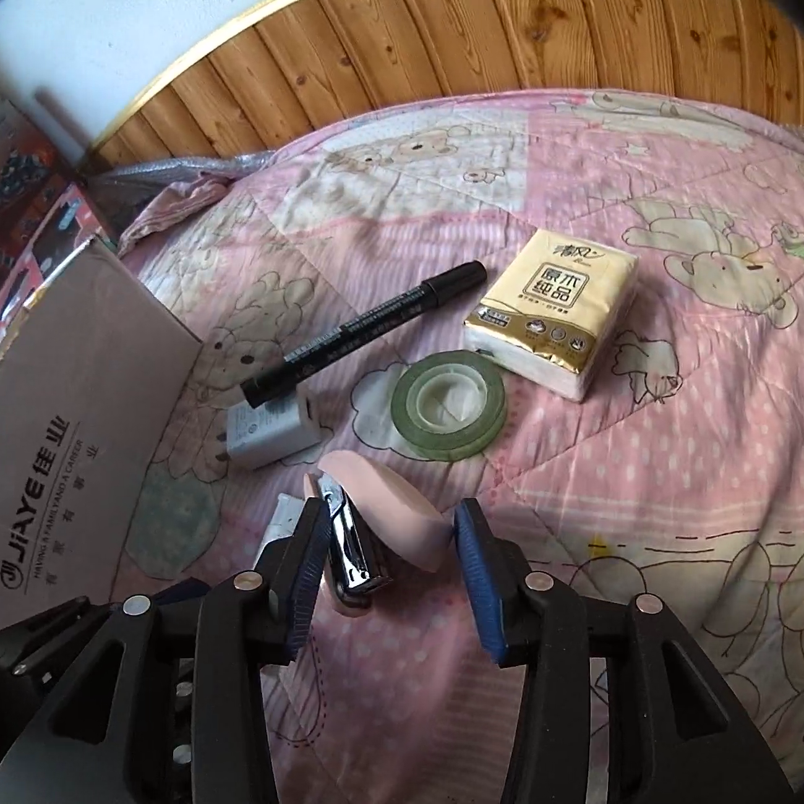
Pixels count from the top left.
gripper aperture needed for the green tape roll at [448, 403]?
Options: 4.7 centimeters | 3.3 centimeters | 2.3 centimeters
4.7 centimeters
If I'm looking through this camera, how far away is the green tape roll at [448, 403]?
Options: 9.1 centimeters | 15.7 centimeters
15.7 centimeters
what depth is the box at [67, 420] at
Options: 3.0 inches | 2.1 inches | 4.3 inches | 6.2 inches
6.2 inches
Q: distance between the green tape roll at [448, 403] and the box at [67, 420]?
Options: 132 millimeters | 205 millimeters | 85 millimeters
205 millimeters
